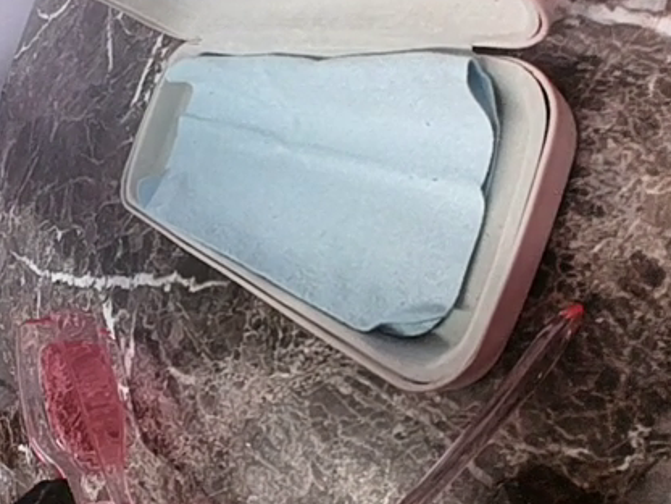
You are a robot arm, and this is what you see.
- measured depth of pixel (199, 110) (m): 0.20
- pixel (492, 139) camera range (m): 0.11
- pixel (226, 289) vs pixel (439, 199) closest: pixel (439, 199)
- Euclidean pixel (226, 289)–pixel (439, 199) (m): 0.08
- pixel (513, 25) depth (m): 0.09
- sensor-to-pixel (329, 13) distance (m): 0.13
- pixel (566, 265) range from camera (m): 0.10
